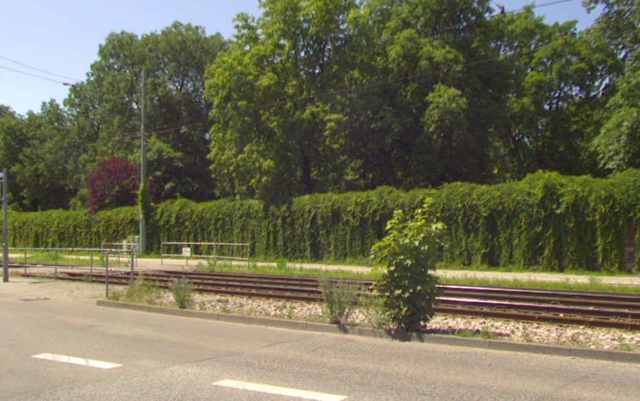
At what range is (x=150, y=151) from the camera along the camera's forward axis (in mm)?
41166

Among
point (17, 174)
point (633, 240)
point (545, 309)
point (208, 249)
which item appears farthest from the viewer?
point (17, 174)

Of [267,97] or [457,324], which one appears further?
[267,97]

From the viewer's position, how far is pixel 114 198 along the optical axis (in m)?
39.6

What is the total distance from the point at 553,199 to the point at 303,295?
9917 millimetres

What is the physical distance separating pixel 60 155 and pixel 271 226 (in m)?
30.8

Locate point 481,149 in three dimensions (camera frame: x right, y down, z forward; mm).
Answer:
(8134, -2474, 32554)

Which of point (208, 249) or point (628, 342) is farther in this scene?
point (208, 249)

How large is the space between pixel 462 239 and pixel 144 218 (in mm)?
19312

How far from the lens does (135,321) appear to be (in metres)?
11.0

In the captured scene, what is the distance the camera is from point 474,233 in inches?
918

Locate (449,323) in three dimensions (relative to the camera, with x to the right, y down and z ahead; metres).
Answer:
(2.12, 1.97, 10.44)

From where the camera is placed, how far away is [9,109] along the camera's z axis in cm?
7160

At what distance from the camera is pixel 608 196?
66.8 ft

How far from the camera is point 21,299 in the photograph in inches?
598

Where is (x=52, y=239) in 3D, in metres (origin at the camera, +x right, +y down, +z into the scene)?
(-18.24, 2.60, 42.47)

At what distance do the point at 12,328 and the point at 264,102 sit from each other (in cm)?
2266

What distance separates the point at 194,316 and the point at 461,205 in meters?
14.3

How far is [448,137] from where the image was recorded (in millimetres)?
32708

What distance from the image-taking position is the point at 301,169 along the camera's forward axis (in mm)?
35066

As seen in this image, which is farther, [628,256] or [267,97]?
[267,97]

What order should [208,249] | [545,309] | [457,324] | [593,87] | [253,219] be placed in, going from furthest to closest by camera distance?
[593,87] > [208,249] > [253,219] > [545,309] > [457,324]

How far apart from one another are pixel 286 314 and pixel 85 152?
46.8 meters
